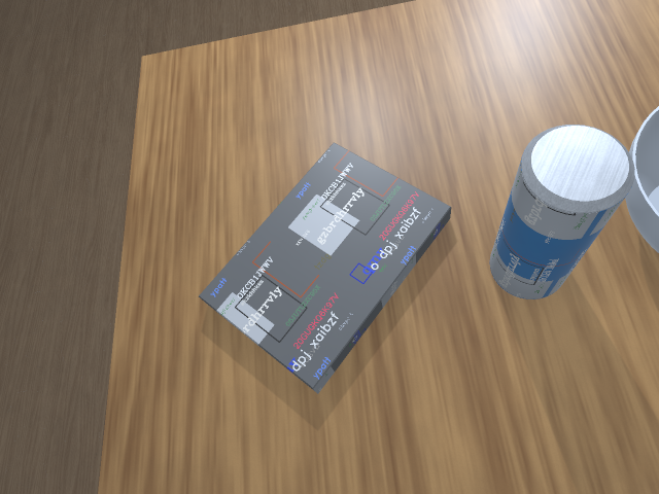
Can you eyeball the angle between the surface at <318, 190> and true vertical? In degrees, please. Approx. 90 degrees.
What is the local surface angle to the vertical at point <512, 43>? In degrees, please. Approx. 90 degrees.
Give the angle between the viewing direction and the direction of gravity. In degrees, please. Approx. 27 degrees.
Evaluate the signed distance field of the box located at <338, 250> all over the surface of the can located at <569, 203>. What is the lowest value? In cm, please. Approx. 4.1 centimeters.
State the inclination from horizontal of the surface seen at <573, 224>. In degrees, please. Approx. 90 degrees.
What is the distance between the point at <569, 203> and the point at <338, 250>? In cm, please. Approx. 17.5 centimeters.
